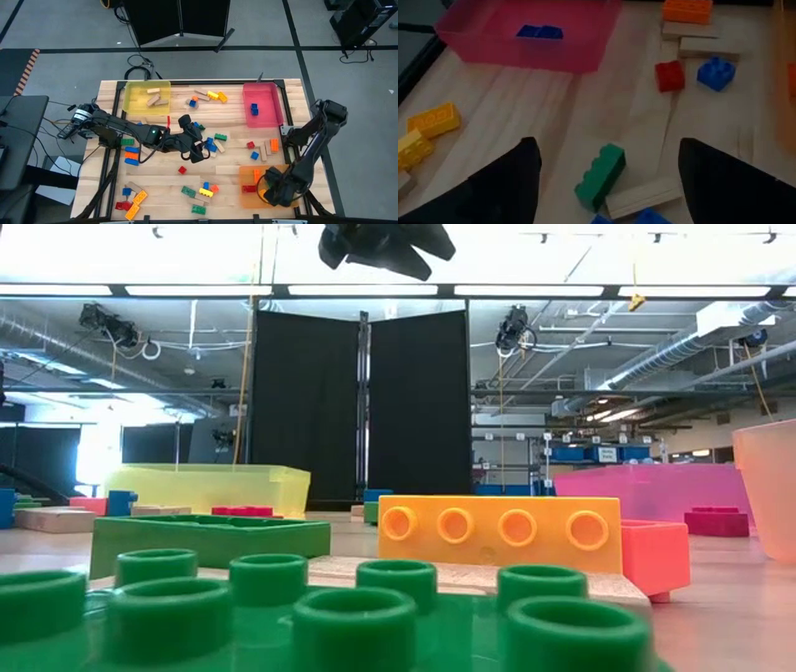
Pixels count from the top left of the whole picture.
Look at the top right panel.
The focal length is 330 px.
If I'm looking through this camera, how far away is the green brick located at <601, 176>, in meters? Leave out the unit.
0.318
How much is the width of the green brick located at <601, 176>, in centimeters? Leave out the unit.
3.1
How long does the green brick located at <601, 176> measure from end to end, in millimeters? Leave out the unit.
67
